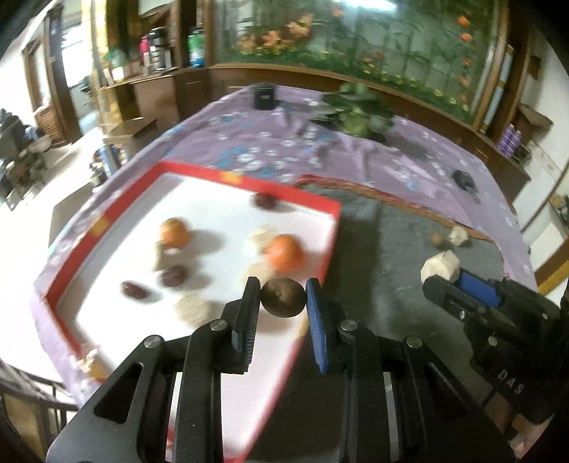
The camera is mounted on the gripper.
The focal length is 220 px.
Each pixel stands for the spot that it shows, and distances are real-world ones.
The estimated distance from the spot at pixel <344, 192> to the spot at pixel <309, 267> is 12.8 cm.
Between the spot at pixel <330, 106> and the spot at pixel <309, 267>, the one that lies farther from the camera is the spot at pixel <330, 106>.
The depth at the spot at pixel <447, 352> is 15.7 cm.
